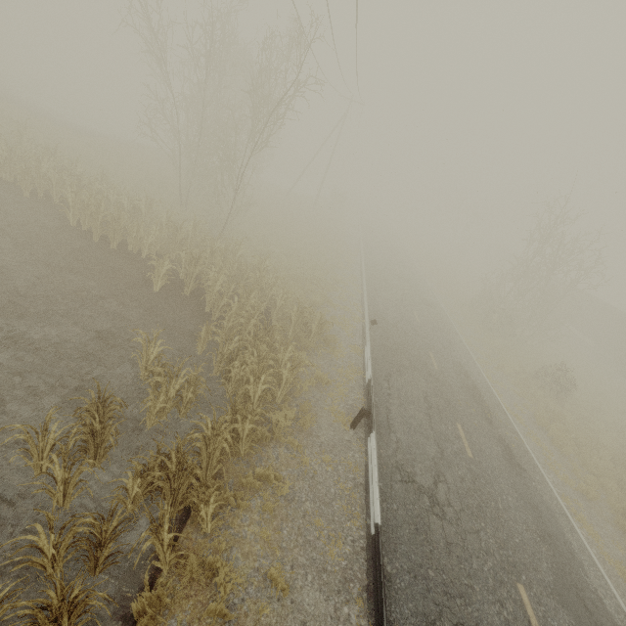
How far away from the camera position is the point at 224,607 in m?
4.78

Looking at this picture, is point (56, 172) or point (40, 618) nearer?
point (40, 618)

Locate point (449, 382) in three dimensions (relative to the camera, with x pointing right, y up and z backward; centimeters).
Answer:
(628, -322, -1441)

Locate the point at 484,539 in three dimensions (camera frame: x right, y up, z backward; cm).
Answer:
(436, -575, -795)

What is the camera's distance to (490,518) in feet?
28.2

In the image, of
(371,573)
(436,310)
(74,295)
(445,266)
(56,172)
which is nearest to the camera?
(371,573)

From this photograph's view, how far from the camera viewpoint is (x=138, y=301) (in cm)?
1083

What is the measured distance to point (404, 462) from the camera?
9125 mm

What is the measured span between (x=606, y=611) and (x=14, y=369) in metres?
15.4

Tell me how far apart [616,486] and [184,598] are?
17281 mm

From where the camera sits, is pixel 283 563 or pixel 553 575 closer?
pixel 283 563

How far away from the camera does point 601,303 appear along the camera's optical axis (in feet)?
114

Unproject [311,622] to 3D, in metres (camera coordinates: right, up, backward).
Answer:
(-0.03, -5.30, -5.36)

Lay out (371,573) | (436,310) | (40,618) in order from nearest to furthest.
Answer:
(40,618)
(371,573)
(436,310)

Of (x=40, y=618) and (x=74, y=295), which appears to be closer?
(x=40, y=618)

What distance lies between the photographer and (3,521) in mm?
5039

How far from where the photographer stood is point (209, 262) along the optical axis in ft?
43.1

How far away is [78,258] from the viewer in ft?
37.5

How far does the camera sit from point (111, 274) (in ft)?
37.6

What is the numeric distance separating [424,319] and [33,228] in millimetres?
20145
